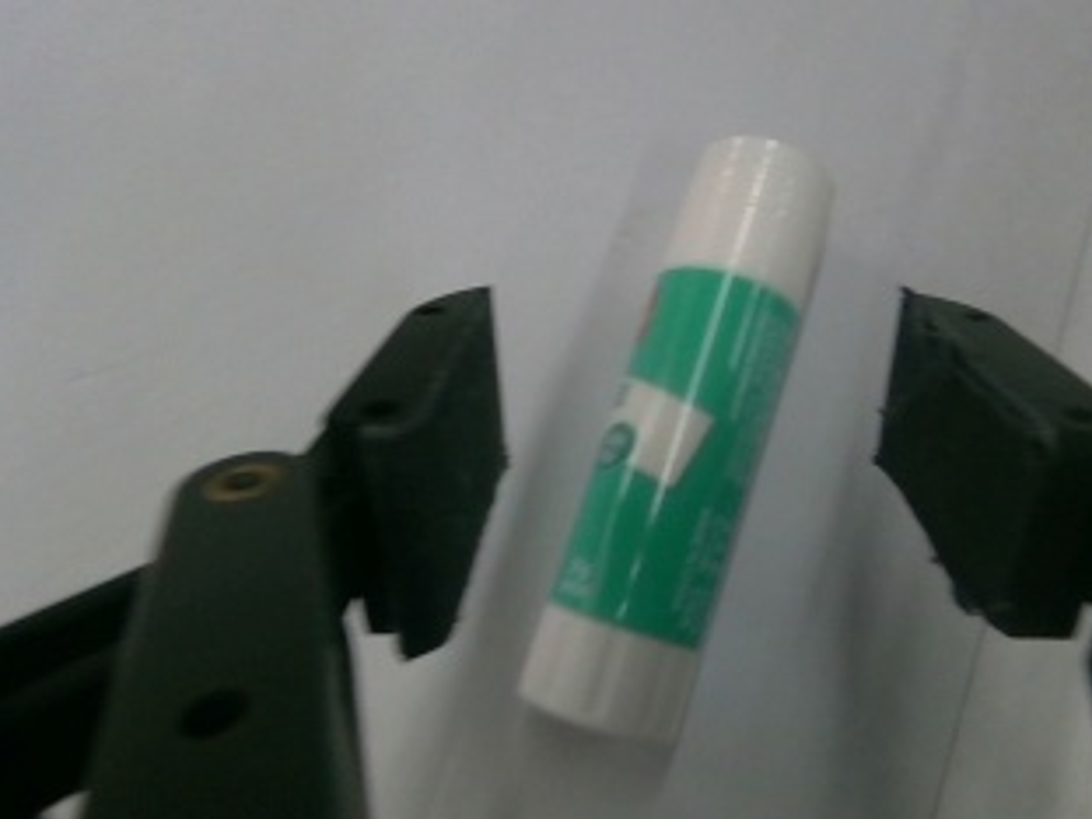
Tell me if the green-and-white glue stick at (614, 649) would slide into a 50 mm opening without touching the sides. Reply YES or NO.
YES
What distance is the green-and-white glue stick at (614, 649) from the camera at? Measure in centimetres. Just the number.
10.7
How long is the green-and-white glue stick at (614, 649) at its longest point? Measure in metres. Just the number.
0.095
